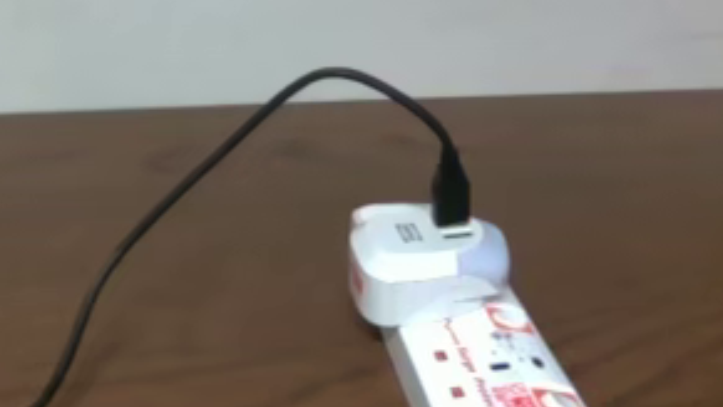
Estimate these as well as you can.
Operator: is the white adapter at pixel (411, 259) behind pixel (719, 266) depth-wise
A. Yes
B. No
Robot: B. No
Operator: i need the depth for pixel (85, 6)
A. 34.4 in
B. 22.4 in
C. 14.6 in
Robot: B. 22.4 in
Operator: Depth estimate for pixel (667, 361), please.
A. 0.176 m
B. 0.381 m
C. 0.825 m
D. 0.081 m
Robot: B. 0.381 m
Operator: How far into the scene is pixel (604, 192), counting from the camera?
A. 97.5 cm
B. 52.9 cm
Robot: B. 52.9 cm
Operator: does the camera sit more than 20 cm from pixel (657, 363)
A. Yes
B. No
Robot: A. Yes
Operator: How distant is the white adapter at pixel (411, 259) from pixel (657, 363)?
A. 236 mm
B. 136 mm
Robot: B. 136 mm
